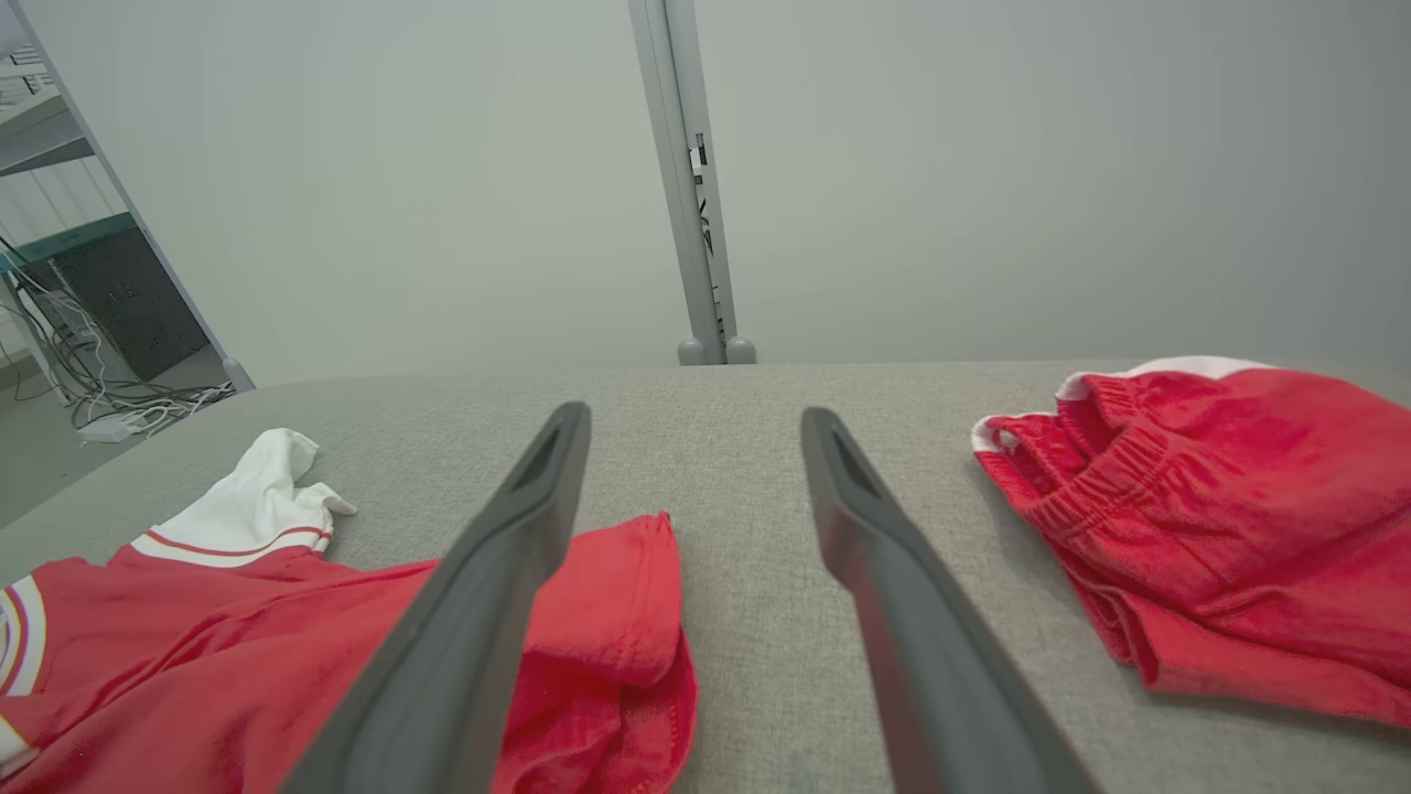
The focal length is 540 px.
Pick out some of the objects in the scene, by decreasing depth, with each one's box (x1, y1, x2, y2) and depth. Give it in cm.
- white power strip: [78, 415, 151, 443]; 151.9 cm
- red garment: [0, 514, 696, 794]; 20.3 cm
- red garment: [973, 357, 1411, 727]; 15.9 cm

